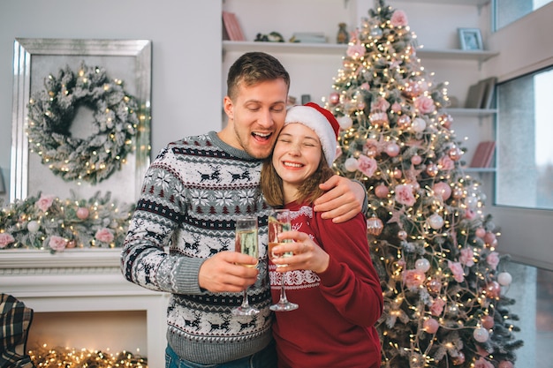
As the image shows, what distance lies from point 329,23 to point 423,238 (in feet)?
7.70

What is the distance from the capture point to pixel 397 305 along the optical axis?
2.51m

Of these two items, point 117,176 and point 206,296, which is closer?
point 206,296

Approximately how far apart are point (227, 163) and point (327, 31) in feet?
9.75

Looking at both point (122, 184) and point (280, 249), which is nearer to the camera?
point (280, 249)

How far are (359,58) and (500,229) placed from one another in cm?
233

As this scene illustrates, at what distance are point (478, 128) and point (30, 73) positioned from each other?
13.8 feet

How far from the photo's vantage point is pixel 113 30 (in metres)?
3.44

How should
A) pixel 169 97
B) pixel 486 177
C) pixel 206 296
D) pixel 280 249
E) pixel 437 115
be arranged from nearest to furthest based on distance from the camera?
1. pixel 280 249
2. pixel 206 296
3. pixel 437 115
4. pixel 169 97
5. pixel 486 177

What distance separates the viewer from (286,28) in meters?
3.94

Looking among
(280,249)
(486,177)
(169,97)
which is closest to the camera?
(280,249)

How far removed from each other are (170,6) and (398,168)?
231cm

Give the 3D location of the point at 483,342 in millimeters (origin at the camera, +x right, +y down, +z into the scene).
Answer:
(1312, 1007, 2645)

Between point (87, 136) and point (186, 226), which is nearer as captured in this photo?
point (186, 226)

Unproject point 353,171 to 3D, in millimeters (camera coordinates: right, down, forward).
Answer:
(499, -80, 2695)

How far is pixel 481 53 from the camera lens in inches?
161

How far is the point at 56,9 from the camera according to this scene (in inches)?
134

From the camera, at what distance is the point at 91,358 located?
2910 millimetres

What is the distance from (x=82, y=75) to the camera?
3.23 metres

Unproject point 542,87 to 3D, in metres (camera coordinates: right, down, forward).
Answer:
(2.39, -0.87, 3.75)

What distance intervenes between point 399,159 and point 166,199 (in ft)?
5.97

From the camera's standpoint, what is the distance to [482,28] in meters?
4.36

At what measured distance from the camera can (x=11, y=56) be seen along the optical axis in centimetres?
337
